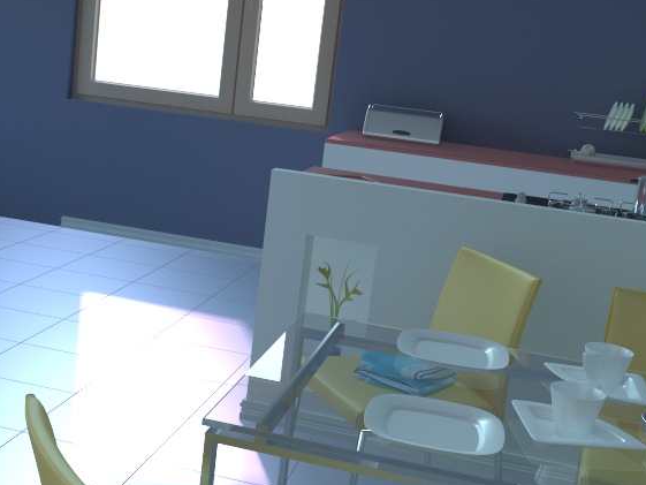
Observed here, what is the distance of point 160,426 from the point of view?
3073 mm

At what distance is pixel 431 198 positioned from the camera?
297cm

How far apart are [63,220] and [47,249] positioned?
0.56m

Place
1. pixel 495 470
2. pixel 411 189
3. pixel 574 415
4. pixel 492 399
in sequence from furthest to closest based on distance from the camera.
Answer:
1. pixel 411 189
2. pixel 492 399
3. pixel 574 415
4. pixel 495 470

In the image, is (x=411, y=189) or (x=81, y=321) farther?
(x=81, y=321)

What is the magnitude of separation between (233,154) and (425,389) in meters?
3.59

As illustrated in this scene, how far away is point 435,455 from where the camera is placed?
1.61 m

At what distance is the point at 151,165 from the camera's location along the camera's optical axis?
5.47 m

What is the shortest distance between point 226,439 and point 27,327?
237 cm

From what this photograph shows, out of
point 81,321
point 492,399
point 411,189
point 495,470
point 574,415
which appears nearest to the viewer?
point 495,470

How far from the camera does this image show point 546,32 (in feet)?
16.2

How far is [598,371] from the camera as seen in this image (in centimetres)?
200

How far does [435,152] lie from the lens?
4.58m

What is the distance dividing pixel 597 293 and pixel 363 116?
2462 millimetres

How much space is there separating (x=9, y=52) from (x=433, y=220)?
3417mm

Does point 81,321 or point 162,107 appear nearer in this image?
point 81,321

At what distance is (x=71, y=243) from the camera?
5.28 meters

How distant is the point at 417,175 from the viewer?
4576mm

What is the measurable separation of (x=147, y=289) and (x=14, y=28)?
1.90m

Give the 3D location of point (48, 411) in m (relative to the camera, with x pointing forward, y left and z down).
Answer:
(3.07, 0.84, 0.52)

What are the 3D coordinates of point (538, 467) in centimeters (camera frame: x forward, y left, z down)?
(162, -33, 35)

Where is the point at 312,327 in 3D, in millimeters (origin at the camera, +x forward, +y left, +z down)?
(2217, 23, 184)

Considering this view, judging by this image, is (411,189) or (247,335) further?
(247,335)
